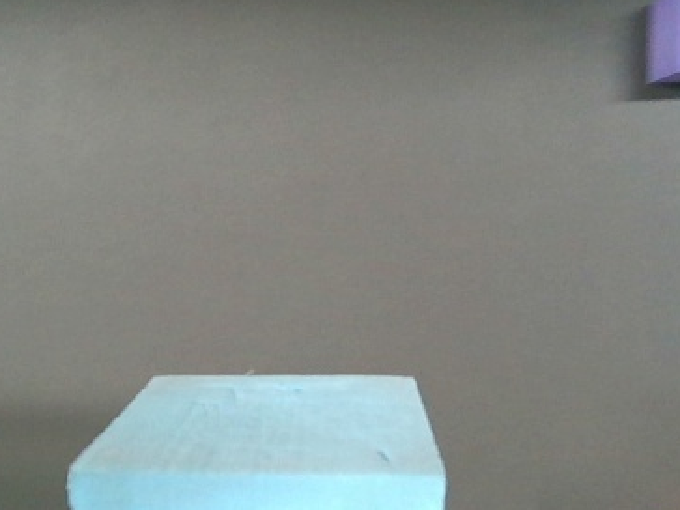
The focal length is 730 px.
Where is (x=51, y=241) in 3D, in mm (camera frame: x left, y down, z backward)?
(244, -11, -601)

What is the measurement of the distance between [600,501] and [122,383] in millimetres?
411

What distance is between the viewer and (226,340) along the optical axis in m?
0.598

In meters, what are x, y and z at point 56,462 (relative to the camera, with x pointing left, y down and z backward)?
(0.250, 0.183, -0.617)

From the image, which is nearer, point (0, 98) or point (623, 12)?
point (623, 12)

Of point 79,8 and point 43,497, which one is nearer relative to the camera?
point 79,8

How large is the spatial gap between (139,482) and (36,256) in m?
0.542

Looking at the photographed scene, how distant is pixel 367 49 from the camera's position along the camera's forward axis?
0.570 metres

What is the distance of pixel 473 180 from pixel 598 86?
0.378 feet

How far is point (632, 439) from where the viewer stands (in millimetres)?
583

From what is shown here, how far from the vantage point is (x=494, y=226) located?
1.888 ft

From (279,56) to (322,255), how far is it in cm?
16.0

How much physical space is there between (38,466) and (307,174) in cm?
35.0

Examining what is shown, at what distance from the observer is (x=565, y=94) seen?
1.848ft

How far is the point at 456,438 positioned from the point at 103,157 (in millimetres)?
371

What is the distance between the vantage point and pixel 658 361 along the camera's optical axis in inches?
22.69

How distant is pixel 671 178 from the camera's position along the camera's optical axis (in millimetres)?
564

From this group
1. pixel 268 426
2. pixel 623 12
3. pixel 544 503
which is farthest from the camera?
pixel 544 503

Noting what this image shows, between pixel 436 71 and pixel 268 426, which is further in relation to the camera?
pixel 436 71

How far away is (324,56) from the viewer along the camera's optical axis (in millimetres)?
573

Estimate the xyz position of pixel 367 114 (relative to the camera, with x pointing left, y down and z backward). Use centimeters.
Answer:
(-2.1, -10.9, -57.4)

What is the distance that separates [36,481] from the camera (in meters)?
0.621

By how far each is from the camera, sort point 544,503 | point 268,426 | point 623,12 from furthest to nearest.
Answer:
point 544,503 > point 623,12 > point 268,426
